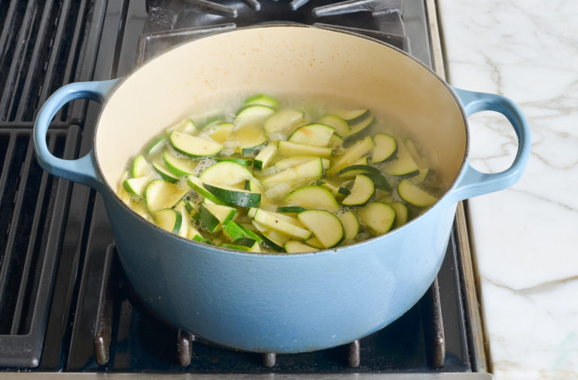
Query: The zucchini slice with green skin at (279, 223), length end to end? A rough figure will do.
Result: 5 cm.
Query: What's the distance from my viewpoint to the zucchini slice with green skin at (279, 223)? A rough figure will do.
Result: 76 cm.
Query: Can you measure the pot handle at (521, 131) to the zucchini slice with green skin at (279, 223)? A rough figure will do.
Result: 20 cm.
